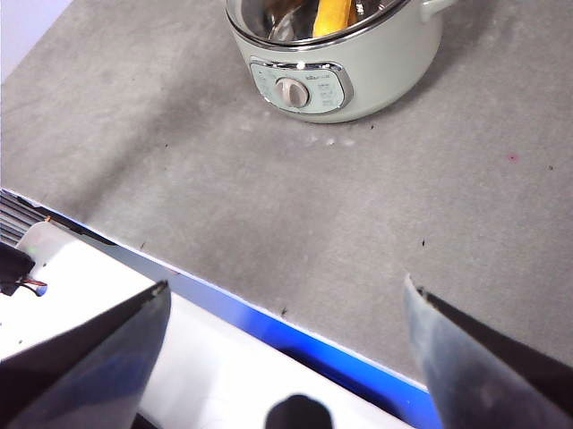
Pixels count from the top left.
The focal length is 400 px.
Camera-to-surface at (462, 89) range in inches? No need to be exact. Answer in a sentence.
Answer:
I'd say 19 inches.
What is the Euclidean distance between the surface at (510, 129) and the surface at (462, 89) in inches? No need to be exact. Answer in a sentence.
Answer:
It's about 3 inches.
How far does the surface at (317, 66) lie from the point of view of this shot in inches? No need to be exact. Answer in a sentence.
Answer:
Its depth is about 16 inches.
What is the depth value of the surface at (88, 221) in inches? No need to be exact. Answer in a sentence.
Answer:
The depth is 22 inches.
